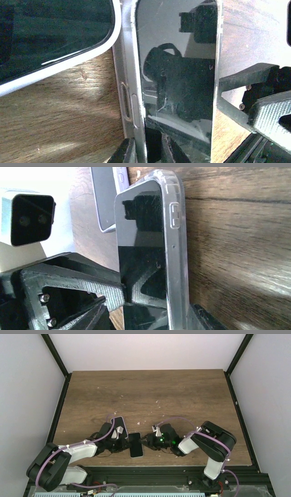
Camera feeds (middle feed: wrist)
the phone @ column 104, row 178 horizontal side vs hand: left
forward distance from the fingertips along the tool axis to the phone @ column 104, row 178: 12.1cm
